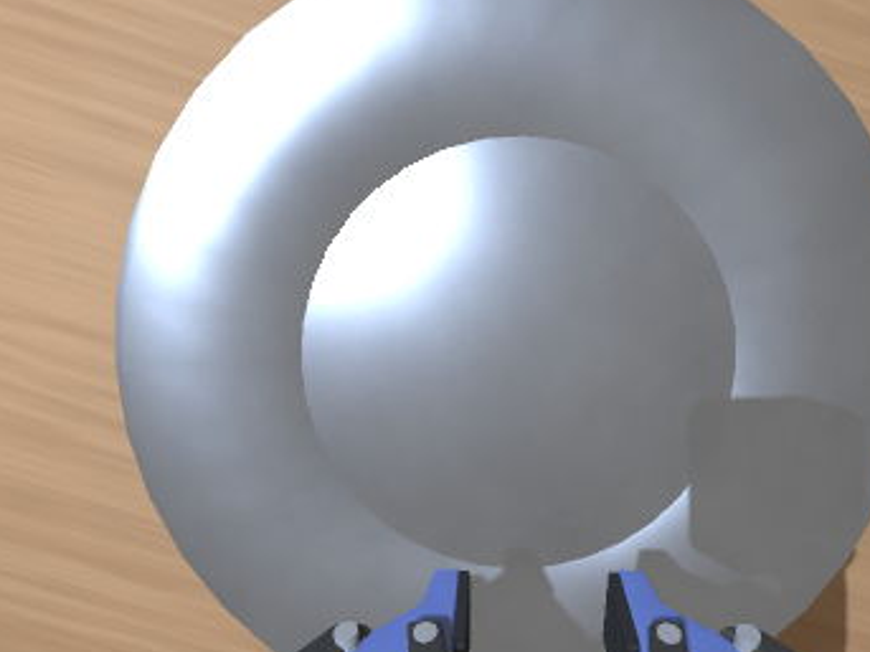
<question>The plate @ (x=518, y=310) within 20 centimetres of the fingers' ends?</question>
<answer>Yes.</answer>
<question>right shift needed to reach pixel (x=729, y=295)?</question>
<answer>Yes.</answer>
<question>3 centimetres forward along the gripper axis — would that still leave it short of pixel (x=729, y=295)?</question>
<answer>Yes.</answer>
